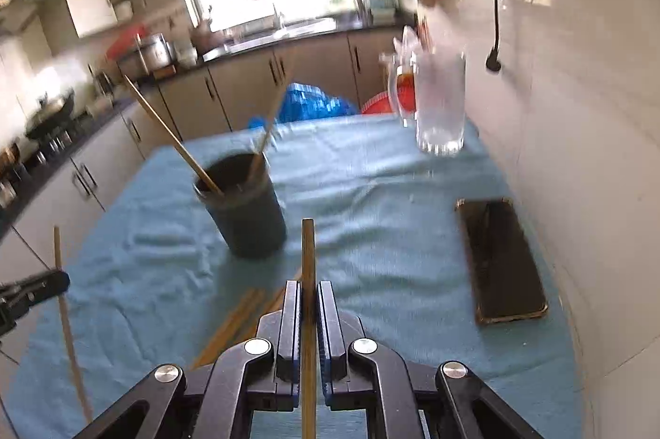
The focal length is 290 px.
Next: overall length of the dark utensil holder.
[A] 192 mm [B] 122 mm [C] 77 mm
[B]
Check whether the width of the dark utensil holder is under 40 mm.
[A] No [B] Yes
[A]
Let me check the distance from the chopstick seen at column 212, row 187 to the dark utensil holder seen at column 247, row 214.
[A] 11 mm [B] 96 mm [C] 47 mm [D] 23 mm
[C]
what is distance of the phone to the camera
[A] 224 mm [B] 490 mm
[A]
